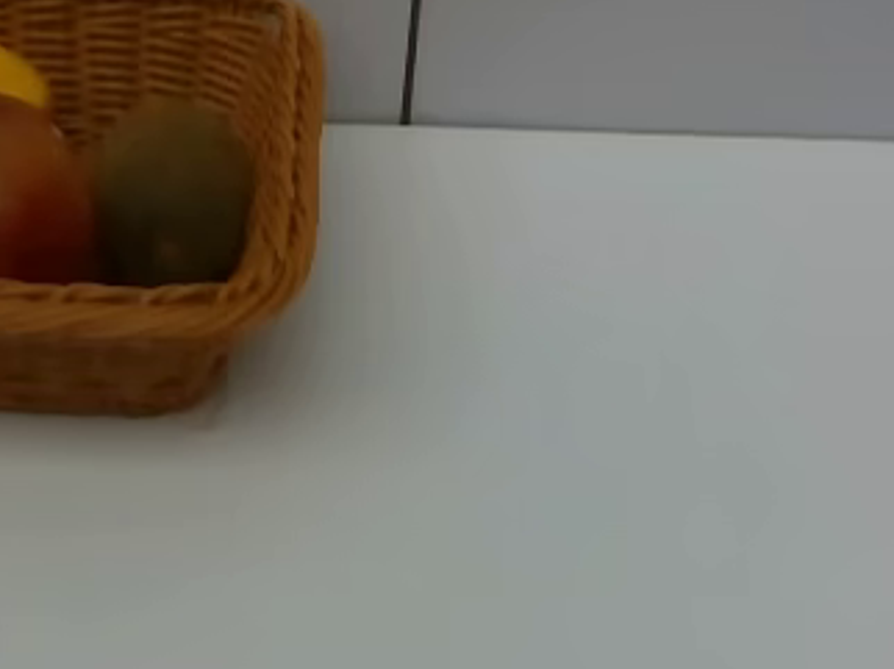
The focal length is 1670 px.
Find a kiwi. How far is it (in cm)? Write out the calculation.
Pixel: (170, 170)
Edge pixels: (95, 192), (251, 192)
Span in pixels = 251 - 95 = 156 px
True span ≈ 5.2 cm
Depth = focal length * true span / span in pixels = 1670 * 5.2 / 156 = 55.7 cm
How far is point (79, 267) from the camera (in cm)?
54.3
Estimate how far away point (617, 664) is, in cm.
48.9
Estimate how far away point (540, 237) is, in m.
0.633
